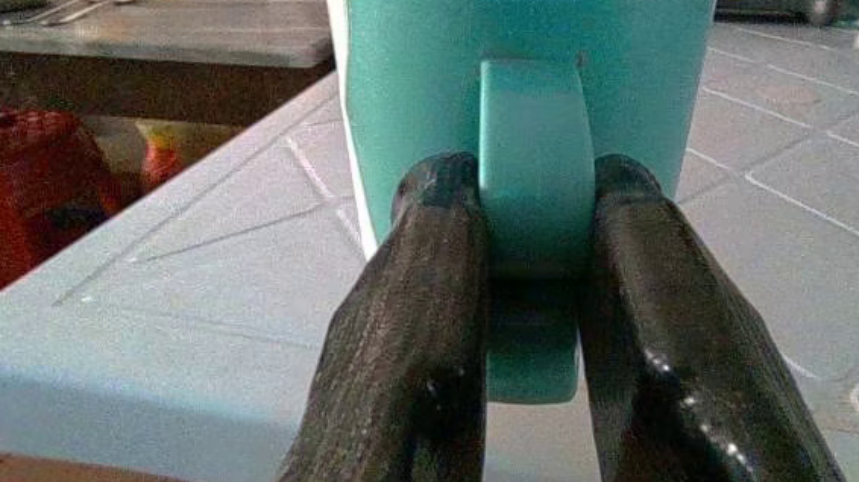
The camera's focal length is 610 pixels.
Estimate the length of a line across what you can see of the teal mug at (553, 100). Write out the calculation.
Real size ≈ 7.3 cm
Edges: (339, 75), (690, 117)
Apparent size = sqrt((690 - 339)^2 + (117 - 75)^2) = 354 px
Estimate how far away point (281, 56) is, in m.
0.60
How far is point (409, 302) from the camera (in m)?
0.06
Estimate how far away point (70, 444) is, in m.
0.21
